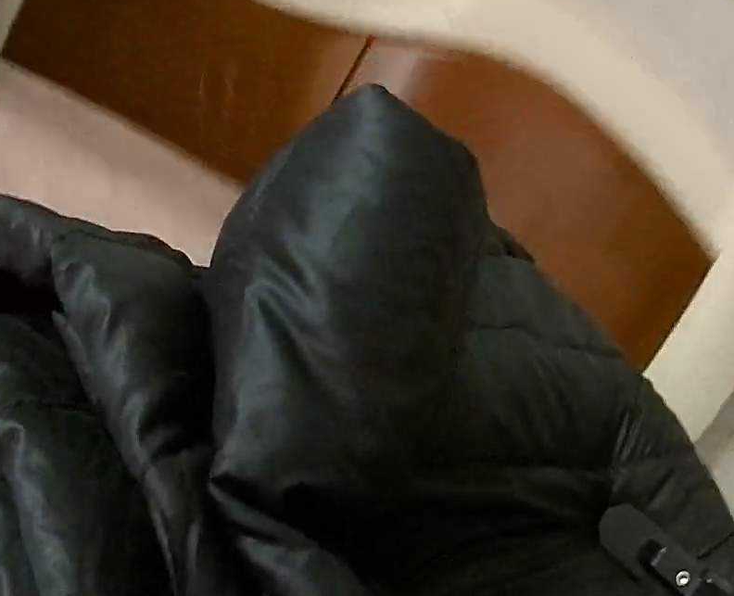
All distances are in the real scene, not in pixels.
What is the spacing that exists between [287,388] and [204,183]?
1.799ft

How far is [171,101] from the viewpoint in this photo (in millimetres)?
830

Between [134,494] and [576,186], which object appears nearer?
[134,494]

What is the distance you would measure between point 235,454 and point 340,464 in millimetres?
15

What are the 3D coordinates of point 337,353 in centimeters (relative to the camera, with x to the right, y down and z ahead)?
(-0.4, 0.8, 8.2)

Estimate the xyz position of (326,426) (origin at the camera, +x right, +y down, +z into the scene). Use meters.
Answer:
(-0.006, 0.018, 0.079)

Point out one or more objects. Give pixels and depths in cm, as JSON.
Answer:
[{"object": "black quilted puffer jacket", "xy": [301, 376], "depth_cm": 8.0}]

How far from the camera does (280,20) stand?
778 millimetres

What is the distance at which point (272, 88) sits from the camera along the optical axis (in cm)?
78.4

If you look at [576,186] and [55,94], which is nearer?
[576,186]

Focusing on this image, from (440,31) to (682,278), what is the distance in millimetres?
440

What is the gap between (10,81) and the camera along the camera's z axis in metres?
0.94

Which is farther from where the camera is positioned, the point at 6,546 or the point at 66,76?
the point at 66,76

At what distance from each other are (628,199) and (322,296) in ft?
2.26

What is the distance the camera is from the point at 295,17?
0.77m

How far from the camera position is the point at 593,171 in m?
0.67

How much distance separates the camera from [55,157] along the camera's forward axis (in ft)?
1.37

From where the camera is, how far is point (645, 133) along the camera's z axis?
657mm
